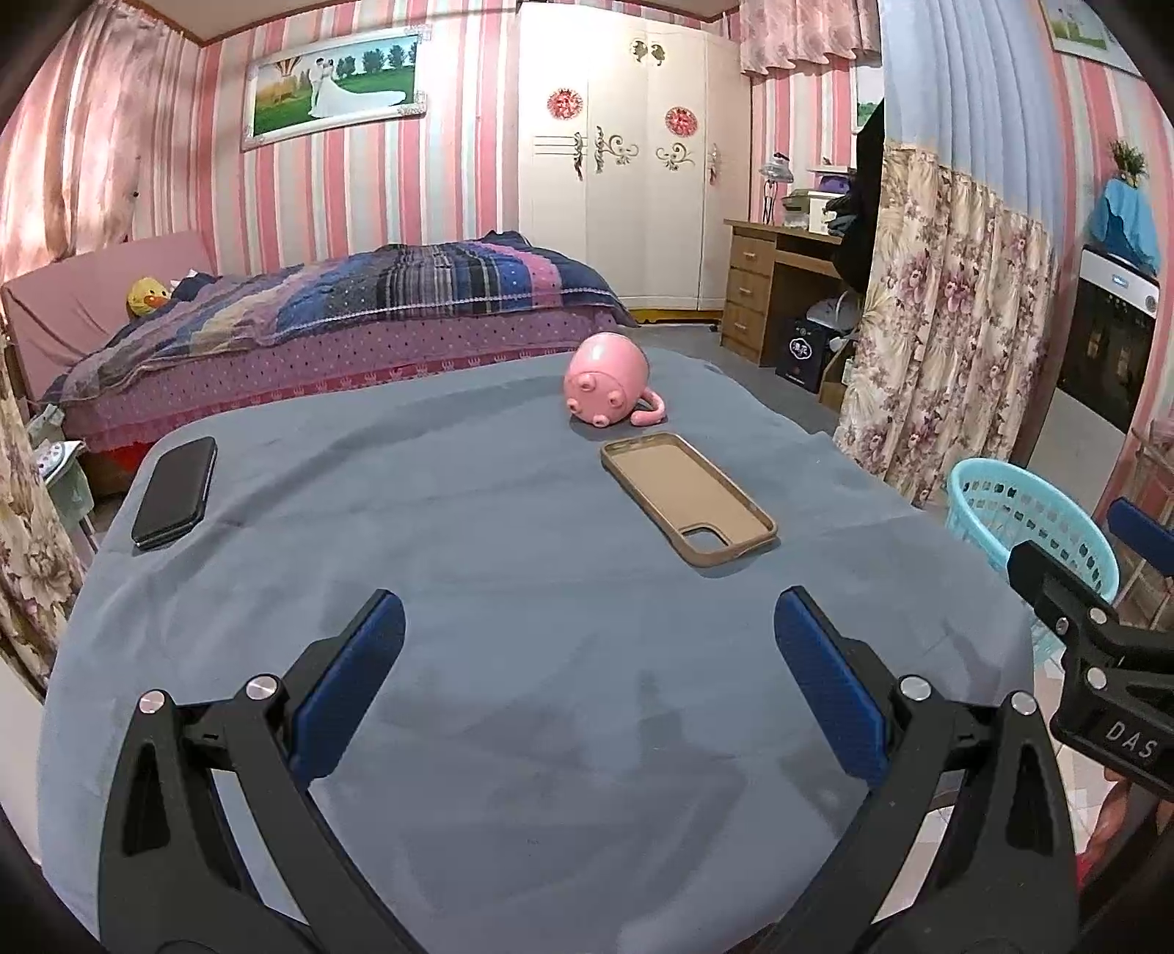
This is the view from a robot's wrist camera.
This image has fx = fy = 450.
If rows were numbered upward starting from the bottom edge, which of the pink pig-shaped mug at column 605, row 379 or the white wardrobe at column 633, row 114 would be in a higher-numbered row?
the white wardrobe
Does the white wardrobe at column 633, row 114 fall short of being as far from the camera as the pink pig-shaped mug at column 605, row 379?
no
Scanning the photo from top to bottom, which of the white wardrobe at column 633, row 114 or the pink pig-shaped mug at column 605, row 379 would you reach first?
the white wardrobe
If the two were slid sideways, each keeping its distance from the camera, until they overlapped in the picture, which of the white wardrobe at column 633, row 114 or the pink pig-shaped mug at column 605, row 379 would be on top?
the pink pig-shaped mug
